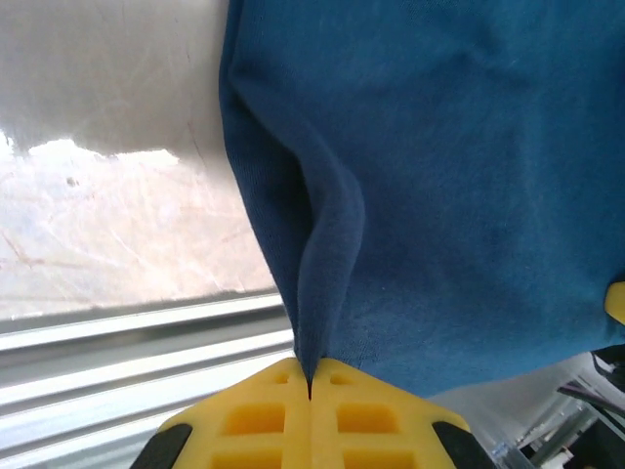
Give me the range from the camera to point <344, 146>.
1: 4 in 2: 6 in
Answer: 2
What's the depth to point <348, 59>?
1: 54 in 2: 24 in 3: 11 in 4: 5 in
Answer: 4
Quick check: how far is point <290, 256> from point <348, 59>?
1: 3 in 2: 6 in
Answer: 1
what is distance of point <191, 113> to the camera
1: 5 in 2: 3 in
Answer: 1
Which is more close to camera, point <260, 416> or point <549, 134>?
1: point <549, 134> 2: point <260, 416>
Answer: 2
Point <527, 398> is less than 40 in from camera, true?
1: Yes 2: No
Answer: 1
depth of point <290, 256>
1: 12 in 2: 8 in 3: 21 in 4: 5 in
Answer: 4
